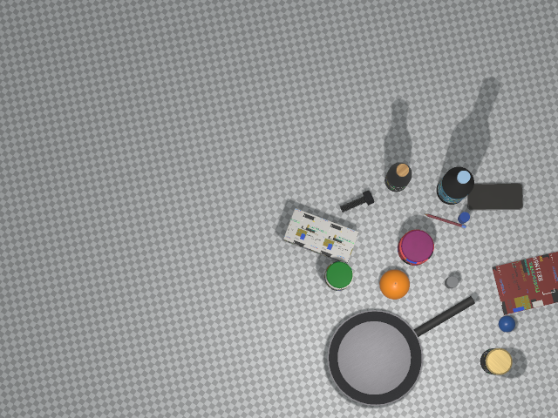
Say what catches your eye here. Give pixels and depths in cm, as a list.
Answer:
- pan (380, 354): 401.6 cm
- jar (338, 275): 393.2 cm

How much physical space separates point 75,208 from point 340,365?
0.788 m

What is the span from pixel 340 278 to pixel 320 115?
0.442 m

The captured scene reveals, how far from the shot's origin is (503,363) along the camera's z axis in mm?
3895

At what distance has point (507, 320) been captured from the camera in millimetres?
3986

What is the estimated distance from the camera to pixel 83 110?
160.78 inches

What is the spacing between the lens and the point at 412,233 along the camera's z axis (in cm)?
394.2

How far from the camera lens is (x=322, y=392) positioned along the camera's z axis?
401.2cm

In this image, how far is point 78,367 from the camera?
13.195ft

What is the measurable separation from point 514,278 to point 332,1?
856 mm

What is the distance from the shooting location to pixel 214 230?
405.2 centimetres

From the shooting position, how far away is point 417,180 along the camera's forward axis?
4.061 metres

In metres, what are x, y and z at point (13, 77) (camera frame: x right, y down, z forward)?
(-0.687, -0.342, 4.093)

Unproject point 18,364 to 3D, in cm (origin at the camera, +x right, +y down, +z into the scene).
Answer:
(-66.2, 39.6, 402.3)

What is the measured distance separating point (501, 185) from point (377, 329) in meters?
0.488
